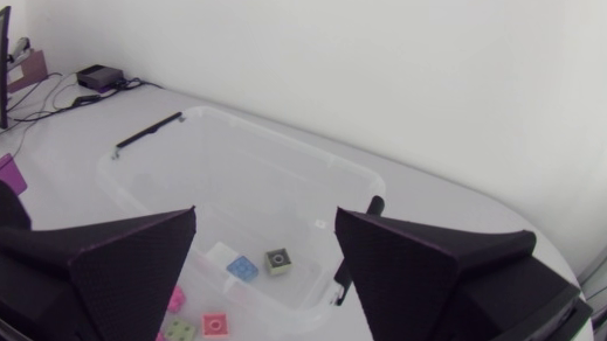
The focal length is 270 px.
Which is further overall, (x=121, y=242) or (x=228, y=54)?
(x=228, y=54)

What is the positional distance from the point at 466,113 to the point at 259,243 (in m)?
0.503

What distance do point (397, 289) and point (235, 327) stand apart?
0.302 meters

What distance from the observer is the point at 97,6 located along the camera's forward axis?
0.695 m

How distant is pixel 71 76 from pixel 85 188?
3.020 ft

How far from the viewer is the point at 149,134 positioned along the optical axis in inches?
11.37

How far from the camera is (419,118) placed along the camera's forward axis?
558 millimetres

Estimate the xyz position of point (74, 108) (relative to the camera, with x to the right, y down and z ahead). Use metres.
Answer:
(-0.764, -0.195, 0.629)

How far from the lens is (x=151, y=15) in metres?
0.645

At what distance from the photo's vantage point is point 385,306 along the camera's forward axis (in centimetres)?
7.3

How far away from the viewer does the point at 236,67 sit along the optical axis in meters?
0.657

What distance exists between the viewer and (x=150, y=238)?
0.217ft

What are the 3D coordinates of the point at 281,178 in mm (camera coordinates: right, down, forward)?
(-29, 10, 349)

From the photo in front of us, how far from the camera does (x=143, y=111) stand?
0.659 meters

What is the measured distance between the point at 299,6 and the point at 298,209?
44.0 centimetres

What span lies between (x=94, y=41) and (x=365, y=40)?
3.774ft

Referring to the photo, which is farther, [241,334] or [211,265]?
[241,334]

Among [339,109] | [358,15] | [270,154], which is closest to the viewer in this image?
[270,154]

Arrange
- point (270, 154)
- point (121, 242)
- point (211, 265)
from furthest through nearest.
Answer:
point (270, 154), point (211, 265), point (121, 242)

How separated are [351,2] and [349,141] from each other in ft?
1.096

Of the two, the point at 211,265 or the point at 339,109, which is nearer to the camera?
the point at 211,265

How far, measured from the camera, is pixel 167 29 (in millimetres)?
659

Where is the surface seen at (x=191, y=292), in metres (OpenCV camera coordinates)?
(-0.148, 0.173, 0.316)
